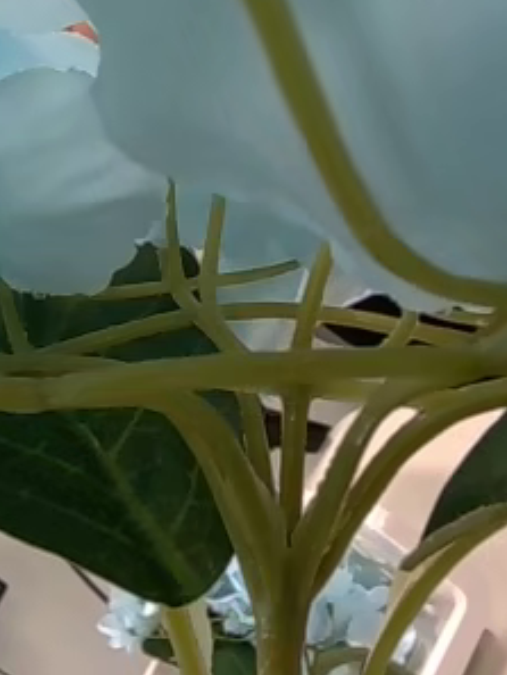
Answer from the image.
Determine whether point [30, 664] is positioned farther from the camera than point [462, 660]. True or false? True.
Determine whether point [419, 667] is positioned farther from the camera than point [5, 592]. True or false? False.
What's the distance to point [7, 664] from the camera position? (in cm) Digits only. 211
If you measured straight from point [5, 592] to point [419, 667] with a ruler, what would you get? (in cm) Digits only. 166
How far is point [21, 626] from where the picture was taken? (in cm) Digits only. 212
What is the direct line distance between point [462, 660] and point [21, 626]? (in cm) Digits only. 173
